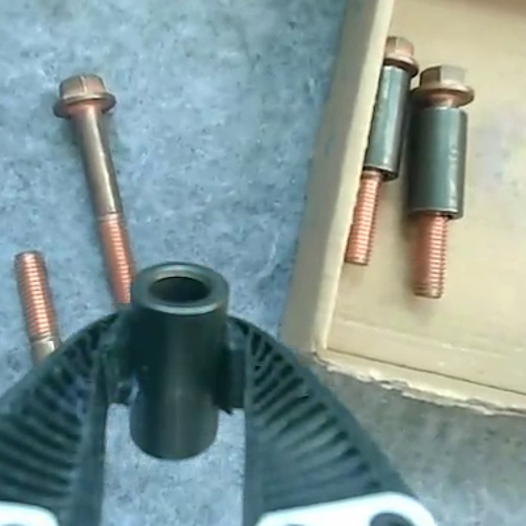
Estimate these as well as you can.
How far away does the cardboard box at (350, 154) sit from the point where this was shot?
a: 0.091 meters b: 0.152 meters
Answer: b
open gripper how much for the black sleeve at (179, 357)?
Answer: 0.019 meters
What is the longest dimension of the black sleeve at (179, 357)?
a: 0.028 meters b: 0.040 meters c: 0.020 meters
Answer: b
